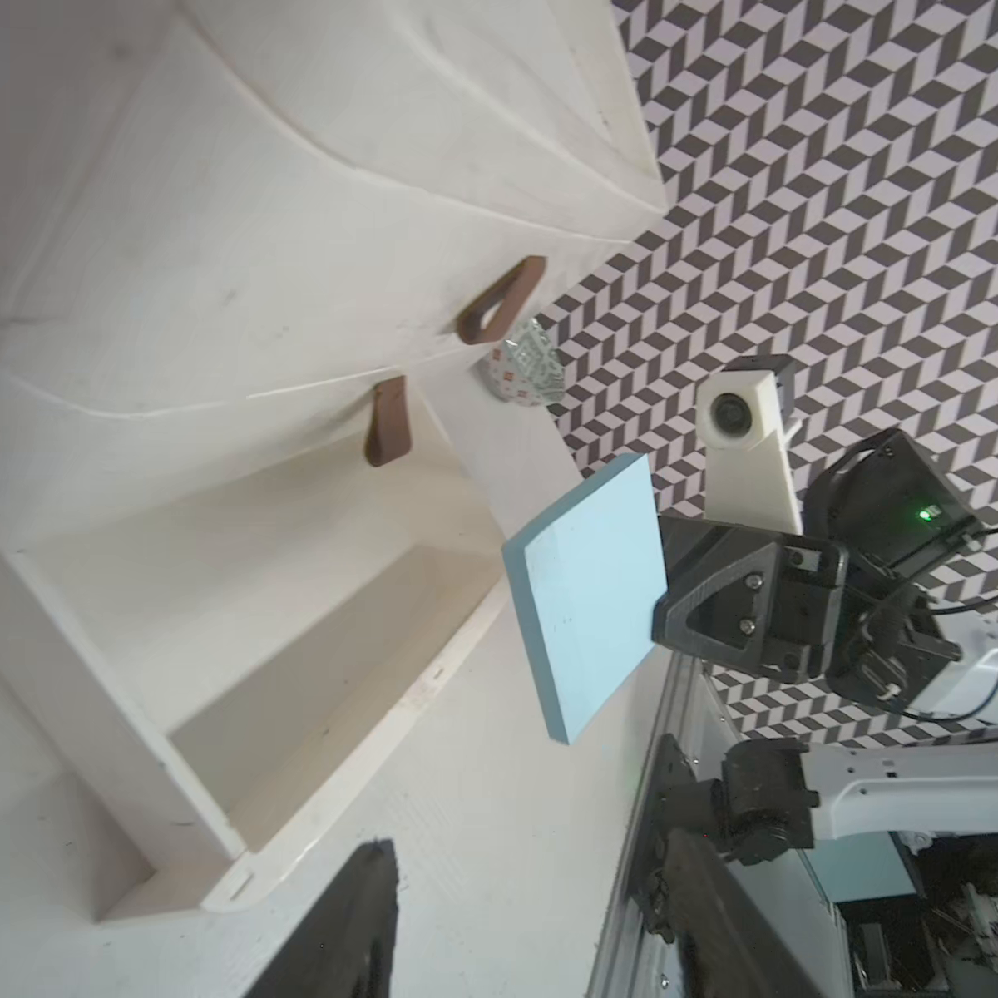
**Question:** Should the end effector go left or right so it's aligned with the blue sticky note at (587, 573)?
**Answer:** Right, I think.

**Question:** Robot, how far forward along the tool axis is the blue sticky note at (587, 573) from your fingertips (m)?
**Answer:** Something like 0.114 metres.

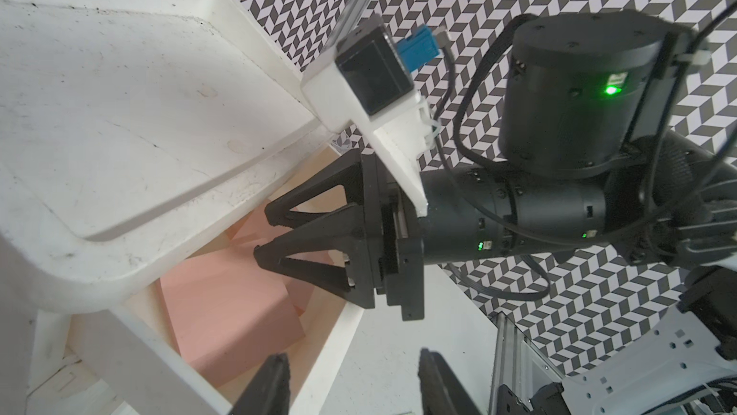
**Question:** Should the end effector go left or right so it's aligned with the drawer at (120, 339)?
**Answer:** Left, I think.

**Question:** Robot, how far forward along the tool axis is the pink sticky note at (232, 315) from your fingertips (m)?
**Answer:** Something like 0.103 metres.

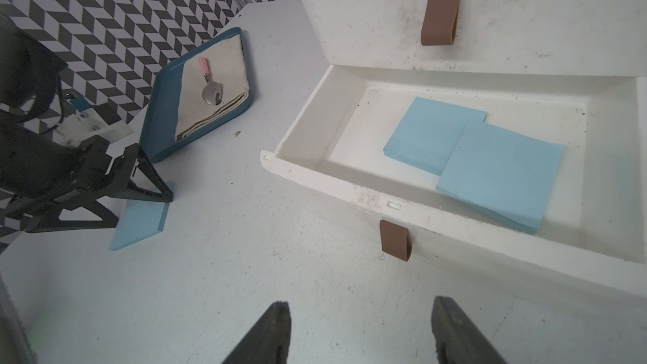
**Question:** Should the end effector go left or right so it's aligned with the drawer at (586, 263)?
**Answer:** Right, I think.

**Question:** Robot, how far forward along the tool axis is the drawer at (586, 263) from your fingertips (m)?
**Answer:** Something like 0.020 metres.

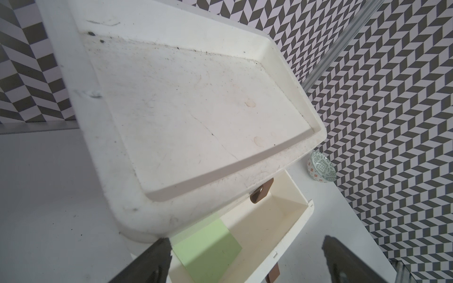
**Question:** Should the end effector go left or right so it's aligned with the green sticky note?
**Answer:** Left, I think.

**Question:** Robot, how far forward along the tool axis is the green sticky note from your fingertips (m)?
**Answer:** Something like 0.082 metres.

